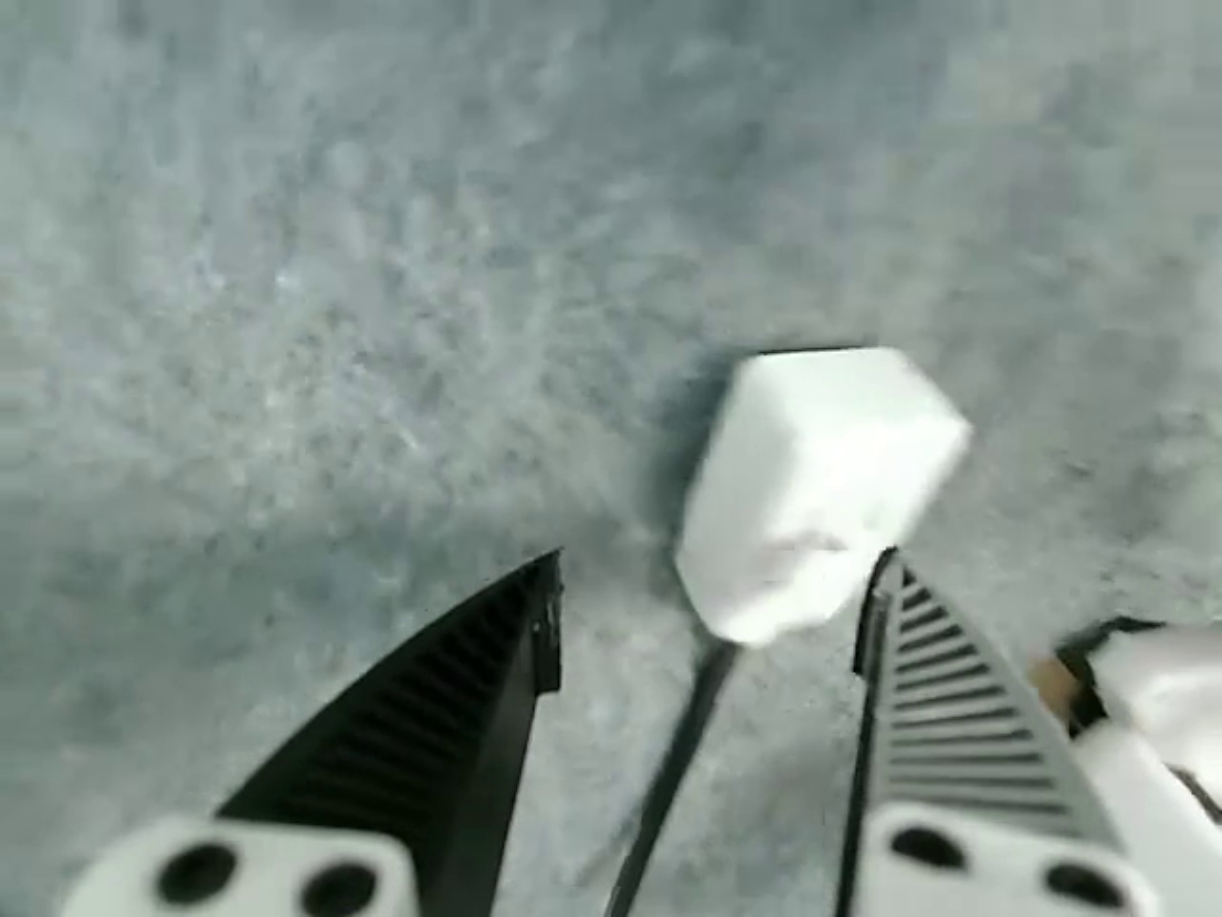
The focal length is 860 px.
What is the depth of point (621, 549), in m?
0.158
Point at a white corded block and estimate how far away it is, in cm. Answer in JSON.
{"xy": [812, 480], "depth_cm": 12.3}
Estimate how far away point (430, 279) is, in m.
0.124
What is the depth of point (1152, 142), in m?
0.136
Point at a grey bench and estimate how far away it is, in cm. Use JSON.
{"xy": [289, 287], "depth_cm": 12.1}
